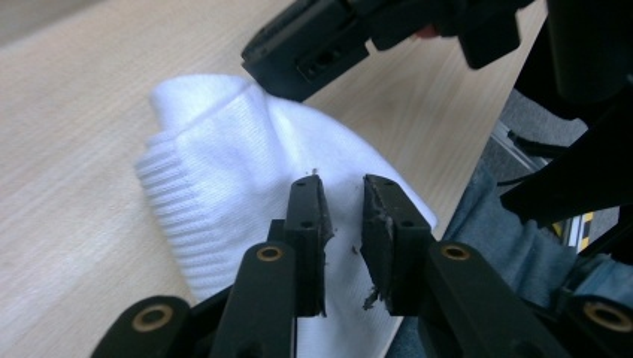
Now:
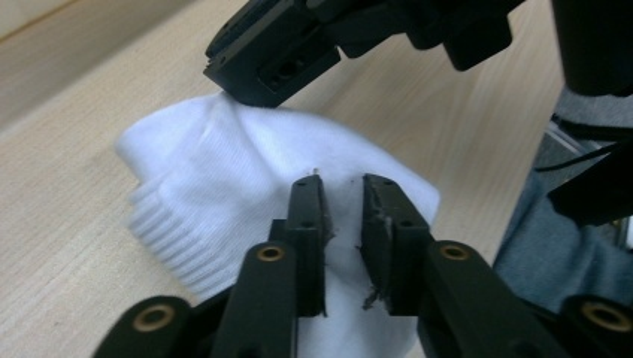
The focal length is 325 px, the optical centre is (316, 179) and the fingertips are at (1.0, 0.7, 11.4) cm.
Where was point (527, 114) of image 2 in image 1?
[480, 109]
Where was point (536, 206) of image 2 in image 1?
[486, 198]
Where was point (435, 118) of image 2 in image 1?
[396, 104]
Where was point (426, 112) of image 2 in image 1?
[388, 97]
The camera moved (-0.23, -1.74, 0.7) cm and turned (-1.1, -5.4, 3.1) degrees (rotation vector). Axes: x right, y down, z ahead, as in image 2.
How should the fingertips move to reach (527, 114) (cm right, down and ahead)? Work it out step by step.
Same point in image 1: (480, 109)
Lens distortion: small
Corrected for the turn = (480, 109) rotated by (1.1, 5.4, -3.1) degrees = (517, 88)
Disparity in y = 88 - 114 = -26 px
Pixels from centre = 88 - 179 = -91 px
Depth = (focal length * move down - pixels from centre * move ahead) / disparity = (325 * (-1.74) - (-91) * 0.7) / (-26) = (-565.5 - (-63.7)) / (-26) = -501.8 / (-26) = 19.3 cm
Right of the camera ~ 12.7 cm
Down from the camera ~ -3.9 cm
Offset = (right, down, depth) - fingertips = (12.7, -3.9, 19.3) - (1.0, 0.7, 11.4) = (11.7, -4.6, 7.9) cm
If I closed now, would that point be between the fingertips? no
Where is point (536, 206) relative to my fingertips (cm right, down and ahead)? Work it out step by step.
Same point in image 1: (486, 198)
Lens distortion: small
Corrected for the turn = (486, 198) rotated by (1.1, 5.4, -3.1) degrees = (528, 182)
Disparity in y = 182 - 206 = -24 px
Pixels from centre = 182 - 179 = 3 px
Depth = (focal length * move down - pixels from centre * move ahead) / disparity = (325 * (-1.74) - 3 * 0.7) / (-24) = (-565.5 - 2.1) / (-24) = -567.6 / (-24) = 23.7 cm
Right of the camera ~ 16.2 cm
Down from the camera ~ 2.0 cm
Offset = (right, down, depth) - fingertips = (16.2, 2.0, 23.7) - (1.0, 0.7, 11.4) = (15.2, 1.3, 12.3) cm
If I closed now, would that point be between the fingertips? no
